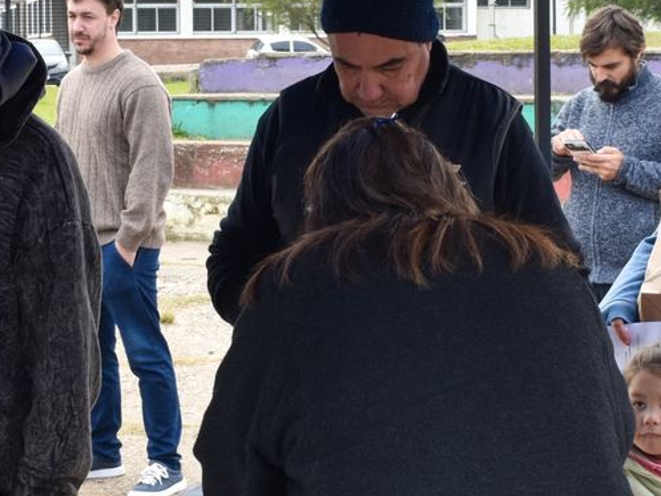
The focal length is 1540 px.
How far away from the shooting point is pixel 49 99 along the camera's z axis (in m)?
25.9

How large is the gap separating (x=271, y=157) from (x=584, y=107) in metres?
2.74

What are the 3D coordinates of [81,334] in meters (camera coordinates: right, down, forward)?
(-0.42, 0.15, 2.60)

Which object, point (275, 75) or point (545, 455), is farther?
point (275, 75)

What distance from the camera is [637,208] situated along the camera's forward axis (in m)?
4.91

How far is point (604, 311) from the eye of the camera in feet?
11.4

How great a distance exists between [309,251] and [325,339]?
0.34ft

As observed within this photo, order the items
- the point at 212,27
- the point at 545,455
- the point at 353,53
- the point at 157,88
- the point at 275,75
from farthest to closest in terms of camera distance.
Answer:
the point at 212,27 → the point at 275,75 → the point at 157,88 → the point at 353,53 → the point at 545,455

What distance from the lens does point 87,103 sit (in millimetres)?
5601

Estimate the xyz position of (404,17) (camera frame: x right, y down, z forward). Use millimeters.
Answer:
(120, -371, 2482)

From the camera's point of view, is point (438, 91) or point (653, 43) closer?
point (438, 91)

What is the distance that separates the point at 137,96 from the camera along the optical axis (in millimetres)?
5473

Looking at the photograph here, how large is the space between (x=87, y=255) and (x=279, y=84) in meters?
18.5

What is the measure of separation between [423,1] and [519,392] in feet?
3.50

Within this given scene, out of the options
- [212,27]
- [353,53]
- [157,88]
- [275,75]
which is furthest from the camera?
[212,27]

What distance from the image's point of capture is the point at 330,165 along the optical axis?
1.75 m

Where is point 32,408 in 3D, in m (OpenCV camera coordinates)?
(-0.50, 0.27, 2.59)

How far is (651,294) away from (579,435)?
174 cm

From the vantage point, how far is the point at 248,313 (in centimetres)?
171

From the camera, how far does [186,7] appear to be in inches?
1965

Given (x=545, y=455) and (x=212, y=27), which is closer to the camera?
(x=545, y=455)

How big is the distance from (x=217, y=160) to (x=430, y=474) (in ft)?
43.6

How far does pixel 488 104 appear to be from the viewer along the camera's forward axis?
2587mm
